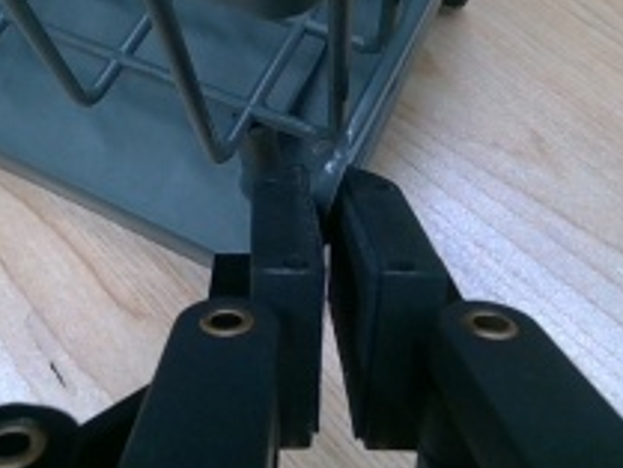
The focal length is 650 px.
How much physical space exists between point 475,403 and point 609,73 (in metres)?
0.130

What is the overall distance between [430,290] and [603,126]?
0.106 m

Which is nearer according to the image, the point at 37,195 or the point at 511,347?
the point at 511,347

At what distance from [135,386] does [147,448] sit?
90 mm

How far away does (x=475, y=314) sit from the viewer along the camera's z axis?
0.075 meters

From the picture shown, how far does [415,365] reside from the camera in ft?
0.258

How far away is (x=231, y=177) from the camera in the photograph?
12.5cm

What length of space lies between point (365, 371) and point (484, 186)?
8.7 centimetres

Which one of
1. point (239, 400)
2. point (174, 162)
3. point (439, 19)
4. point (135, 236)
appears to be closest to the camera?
point (239, 400)

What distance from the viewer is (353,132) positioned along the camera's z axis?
107mm

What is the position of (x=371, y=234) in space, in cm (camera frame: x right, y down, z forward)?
(0.8, 0.0, 8.5)

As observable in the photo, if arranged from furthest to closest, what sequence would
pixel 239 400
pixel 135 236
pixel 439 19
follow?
pixel 439 19 > pixel 135 236 > pixel 239 400

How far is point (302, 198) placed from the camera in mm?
95

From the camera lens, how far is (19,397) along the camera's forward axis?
140 mm

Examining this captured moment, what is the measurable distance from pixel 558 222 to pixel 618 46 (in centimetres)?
5.3

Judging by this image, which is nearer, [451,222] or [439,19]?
[451,222]

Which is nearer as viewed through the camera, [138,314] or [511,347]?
[511,347]

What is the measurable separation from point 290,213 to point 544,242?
0.080 metres

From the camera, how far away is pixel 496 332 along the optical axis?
0.073 m

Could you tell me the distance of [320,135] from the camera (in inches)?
4.51

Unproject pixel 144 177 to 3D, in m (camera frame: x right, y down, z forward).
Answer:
(-0.033, -0.011, 0.127)

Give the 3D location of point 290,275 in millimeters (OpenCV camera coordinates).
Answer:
(-3, 5, 77)

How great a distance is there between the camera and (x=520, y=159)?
0.157 m
